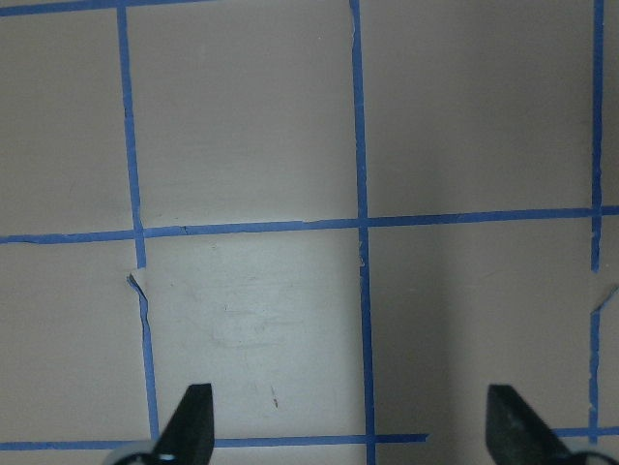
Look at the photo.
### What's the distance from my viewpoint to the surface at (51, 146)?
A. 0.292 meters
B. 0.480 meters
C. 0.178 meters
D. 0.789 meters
B

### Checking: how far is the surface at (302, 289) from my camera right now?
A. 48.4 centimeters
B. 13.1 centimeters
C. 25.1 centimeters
A

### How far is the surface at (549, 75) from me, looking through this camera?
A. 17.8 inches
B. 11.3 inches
A

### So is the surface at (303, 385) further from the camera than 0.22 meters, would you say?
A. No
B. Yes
B

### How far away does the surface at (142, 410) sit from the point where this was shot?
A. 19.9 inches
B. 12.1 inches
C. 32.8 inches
A

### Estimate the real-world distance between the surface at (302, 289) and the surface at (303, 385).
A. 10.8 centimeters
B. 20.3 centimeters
A

